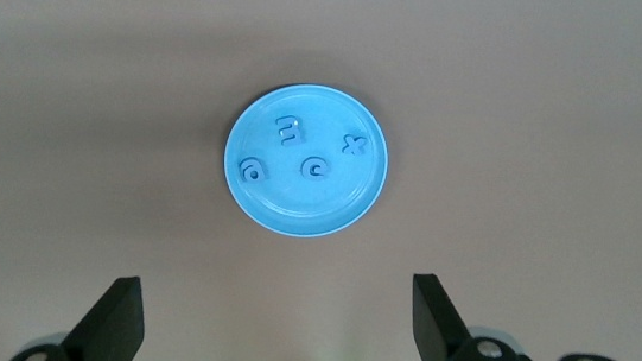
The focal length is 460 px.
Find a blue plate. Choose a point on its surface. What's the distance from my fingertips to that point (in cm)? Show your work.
Where the fingertips would meet: at (277, 283), depth ≈ 16.4 cm
Blue plate: at (306, 158), depth ≈ 57.5 cm
Ahead = object depth − fingertip depth = 57.5 − 16.4 = 41.1 cm
Right of the fingertips ≈ 1.0 cm
Down from the fingertips ≈ -0.7 cm
Total distance = √(ahead² + right² + down²) = √(41.1² + 1.0² + (-0.7)²) = 41.1 cm
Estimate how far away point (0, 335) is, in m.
0.637
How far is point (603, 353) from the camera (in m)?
0.679
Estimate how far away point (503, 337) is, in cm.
66.6
